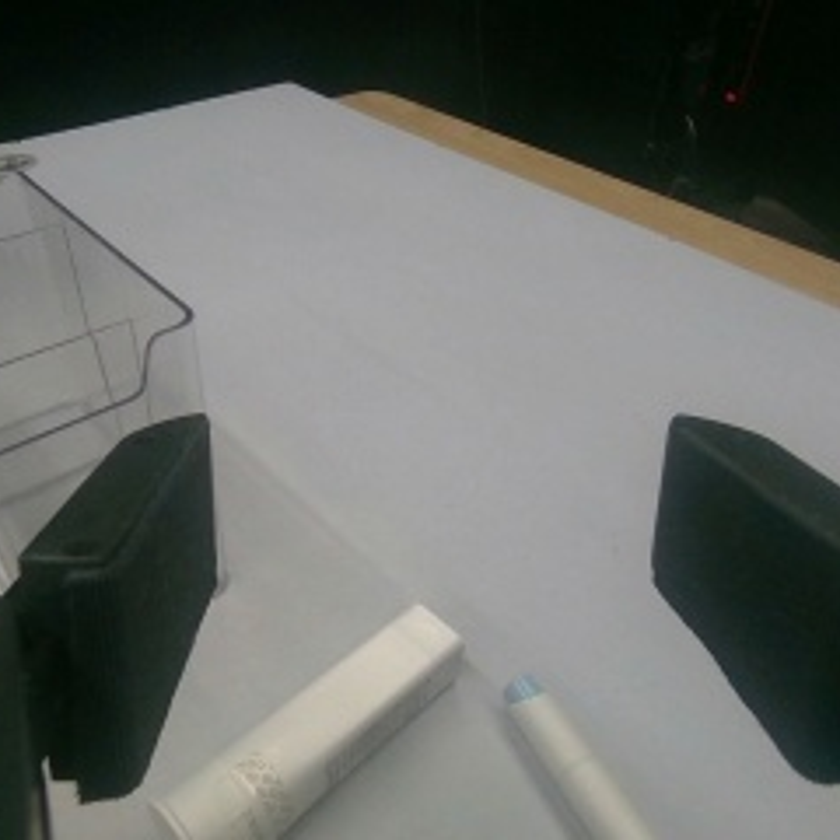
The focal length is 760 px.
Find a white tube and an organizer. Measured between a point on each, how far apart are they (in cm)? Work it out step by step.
White tube: at (313, 726), depth: about 18.7 cm
Organizer: at (15, 330), depth: about 25.4 cm
Offset across the image: about 14.7 cm
Depth offset = 25.4 - 18.7 = 6.7 cm
Distance = sqrt(offset across the image^2 + depth offset^2) = sqrt(14.7^2 + 6.7^2) = 16.2 cm
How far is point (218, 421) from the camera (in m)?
0.316
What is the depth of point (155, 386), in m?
0.183
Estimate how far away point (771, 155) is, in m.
1.942
